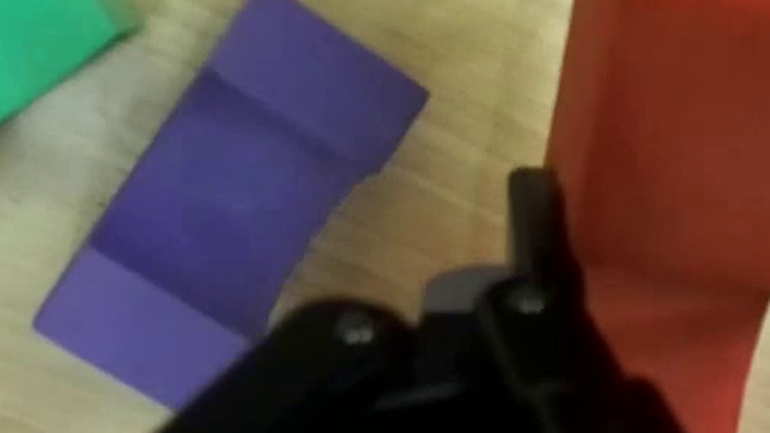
the purple block located at (297, 109) breadth: 3.6 cm.
the purple block located at (297, 109) tip-to-tip length: 7.4 cm.
